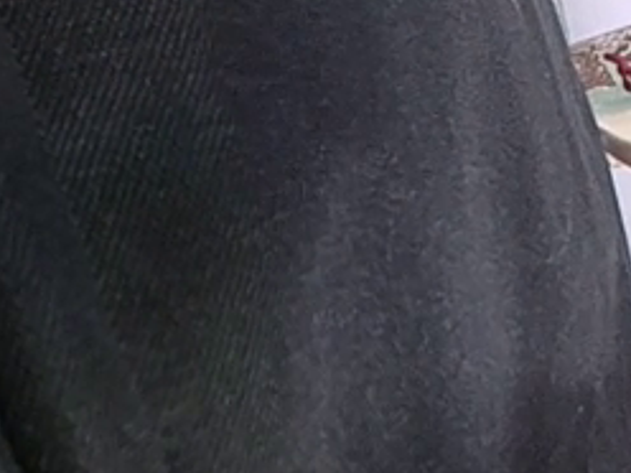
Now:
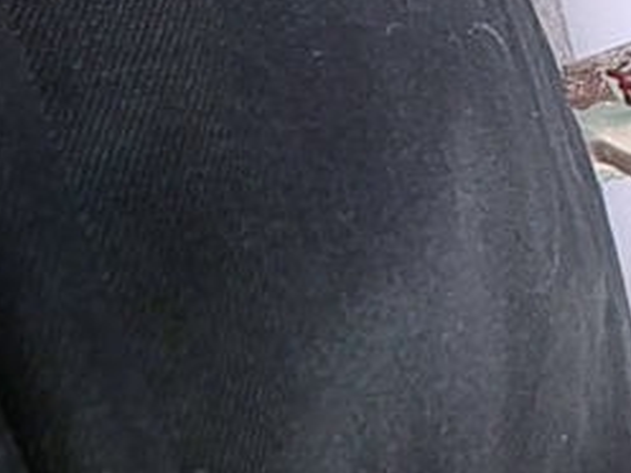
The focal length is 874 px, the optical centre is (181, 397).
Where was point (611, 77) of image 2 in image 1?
[610, 61]
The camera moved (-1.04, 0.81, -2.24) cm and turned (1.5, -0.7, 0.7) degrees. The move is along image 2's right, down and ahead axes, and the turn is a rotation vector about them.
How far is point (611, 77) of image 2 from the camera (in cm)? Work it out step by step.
Same point in image 1: (610, 61)
Lens distortion: too large to triangulate
Estimated depth ≈ 45.6 cm
